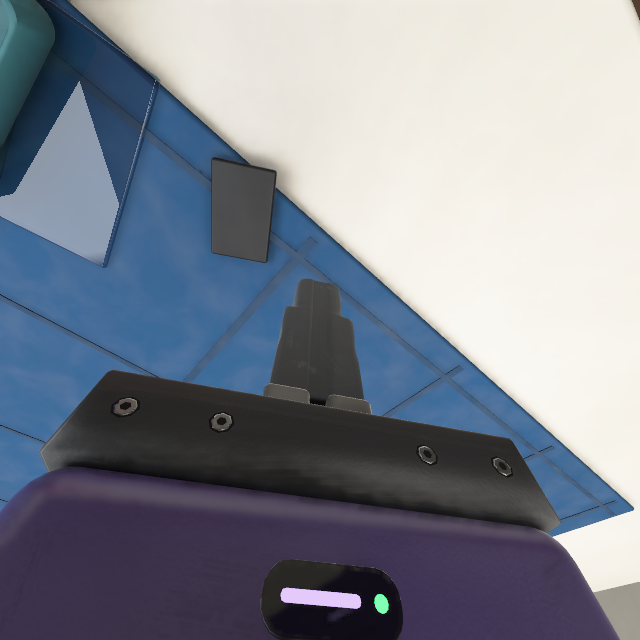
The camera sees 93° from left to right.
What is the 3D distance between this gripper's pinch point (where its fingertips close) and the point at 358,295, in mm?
121

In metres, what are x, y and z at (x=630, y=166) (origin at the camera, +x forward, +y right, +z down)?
(0.215, 0.222, -0.110)

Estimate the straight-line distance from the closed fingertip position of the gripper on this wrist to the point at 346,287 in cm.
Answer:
11.5

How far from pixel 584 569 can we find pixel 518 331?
69.7cm

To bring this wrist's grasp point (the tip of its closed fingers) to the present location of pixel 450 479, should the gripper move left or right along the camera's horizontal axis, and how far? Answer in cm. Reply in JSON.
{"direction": "right", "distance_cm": 3.0}

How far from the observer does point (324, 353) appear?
0.100m

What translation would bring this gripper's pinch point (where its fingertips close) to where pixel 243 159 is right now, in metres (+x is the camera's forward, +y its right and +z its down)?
(0.058, -0.051, -0.105)

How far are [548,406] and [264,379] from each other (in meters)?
0.332

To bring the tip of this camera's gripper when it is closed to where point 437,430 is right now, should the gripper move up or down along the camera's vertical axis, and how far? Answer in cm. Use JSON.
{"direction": "down", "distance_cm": 3.4}

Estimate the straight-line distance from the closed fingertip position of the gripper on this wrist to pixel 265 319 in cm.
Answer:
13.8

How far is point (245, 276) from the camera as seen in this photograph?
0.847 feet

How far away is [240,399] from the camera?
0.064m

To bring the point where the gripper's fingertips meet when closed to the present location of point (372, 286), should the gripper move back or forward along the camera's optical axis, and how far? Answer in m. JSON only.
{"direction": "forward", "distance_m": 0.109}

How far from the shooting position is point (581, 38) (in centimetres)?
17.9

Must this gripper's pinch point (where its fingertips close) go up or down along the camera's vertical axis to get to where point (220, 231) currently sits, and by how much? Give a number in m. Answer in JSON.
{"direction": "up", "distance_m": 0.060}

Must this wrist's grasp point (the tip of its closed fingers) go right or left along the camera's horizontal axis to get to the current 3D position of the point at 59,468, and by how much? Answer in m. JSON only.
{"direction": "left", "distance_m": 0.039}

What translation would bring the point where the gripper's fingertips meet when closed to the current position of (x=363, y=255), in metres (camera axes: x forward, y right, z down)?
(0.101, 0.040, -0.047)

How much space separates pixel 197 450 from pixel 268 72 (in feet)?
0.736

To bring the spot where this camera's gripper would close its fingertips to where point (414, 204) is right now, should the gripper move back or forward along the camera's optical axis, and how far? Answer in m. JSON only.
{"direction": "forward", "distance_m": 0.078}

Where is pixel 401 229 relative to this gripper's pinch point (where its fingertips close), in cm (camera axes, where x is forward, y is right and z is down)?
(8.8, 6.9, -6.5)
